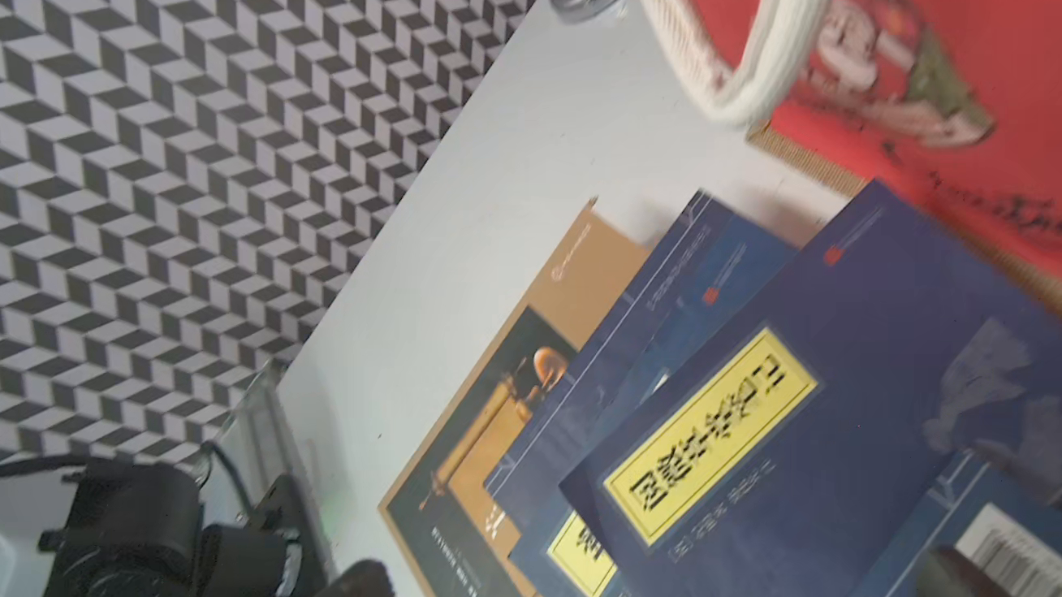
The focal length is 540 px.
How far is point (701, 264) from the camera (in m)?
0.253
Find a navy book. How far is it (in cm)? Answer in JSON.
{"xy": [714, 247], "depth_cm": 25.4}
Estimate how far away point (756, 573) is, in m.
0.192
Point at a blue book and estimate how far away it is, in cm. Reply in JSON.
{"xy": [747, 494], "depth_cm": 20.2}
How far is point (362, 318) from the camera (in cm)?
55.2
